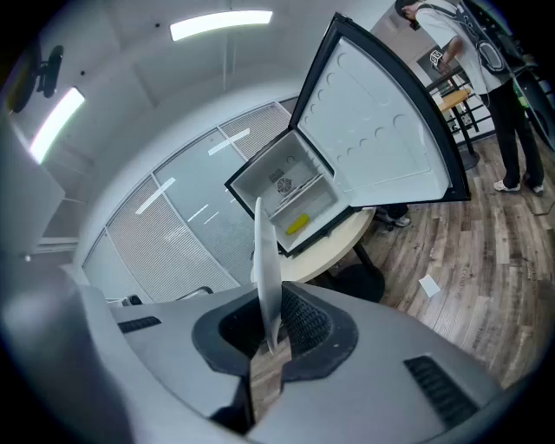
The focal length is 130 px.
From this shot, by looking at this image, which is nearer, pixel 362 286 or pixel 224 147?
pixel 362 286

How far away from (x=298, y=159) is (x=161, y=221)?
1740mm

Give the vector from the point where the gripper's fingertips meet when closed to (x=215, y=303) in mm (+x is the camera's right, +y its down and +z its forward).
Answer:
(-31, -3, -40)

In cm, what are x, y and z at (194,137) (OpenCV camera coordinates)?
(-118.8, -117.2, 148.8)

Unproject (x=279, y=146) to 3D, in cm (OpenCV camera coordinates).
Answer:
(0.5, -33.8, 55.9)

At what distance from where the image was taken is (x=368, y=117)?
22.6cm

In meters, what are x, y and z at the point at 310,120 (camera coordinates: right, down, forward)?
(0.108, -0.344, 0.380)

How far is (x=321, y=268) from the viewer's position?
0.430 meters

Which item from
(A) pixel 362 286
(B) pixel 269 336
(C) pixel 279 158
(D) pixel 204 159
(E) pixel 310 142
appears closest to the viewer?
(B) pixel 269 336

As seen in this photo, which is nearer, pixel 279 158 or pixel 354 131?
pixel 354 131

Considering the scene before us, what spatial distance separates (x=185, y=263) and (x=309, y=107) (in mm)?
1836

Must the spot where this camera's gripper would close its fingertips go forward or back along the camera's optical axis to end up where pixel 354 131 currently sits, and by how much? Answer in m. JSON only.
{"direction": "forward", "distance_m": 0.182}

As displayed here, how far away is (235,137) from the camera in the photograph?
1.659 m

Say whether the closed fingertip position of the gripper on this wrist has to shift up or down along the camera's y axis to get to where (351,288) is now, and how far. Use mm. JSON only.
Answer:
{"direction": "down", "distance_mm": 515}

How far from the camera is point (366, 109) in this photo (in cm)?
21.4

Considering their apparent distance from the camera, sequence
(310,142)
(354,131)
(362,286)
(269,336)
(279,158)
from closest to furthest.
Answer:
(269,336)
(354,131)
(310,142)
(279,158)
(362,286)

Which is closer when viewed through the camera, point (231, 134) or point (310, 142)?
point (310, 142)

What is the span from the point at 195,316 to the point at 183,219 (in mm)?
1755

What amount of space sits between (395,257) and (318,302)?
51.38 inches

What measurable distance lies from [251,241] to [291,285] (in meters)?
1.507

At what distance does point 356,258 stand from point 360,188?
40.83 inches

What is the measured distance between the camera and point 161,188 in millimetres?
1360

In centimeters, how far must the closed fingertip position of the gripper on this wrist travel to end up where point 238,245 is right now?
150.8

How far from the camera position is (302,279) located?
0.450 m

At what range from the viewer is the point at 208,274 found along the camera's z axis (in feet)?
4.631

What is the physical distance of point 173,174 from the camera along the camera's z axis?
141.5 cm

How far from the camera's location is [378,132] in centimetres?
23.3
